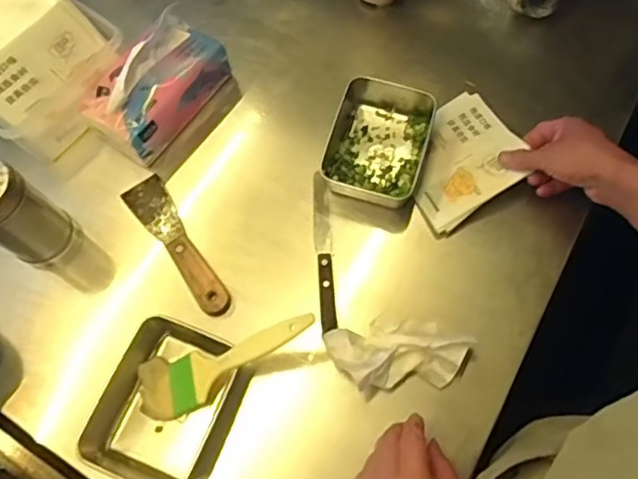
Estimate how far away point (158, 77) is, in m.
0.639
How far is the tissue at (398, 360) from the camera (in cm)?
59.5
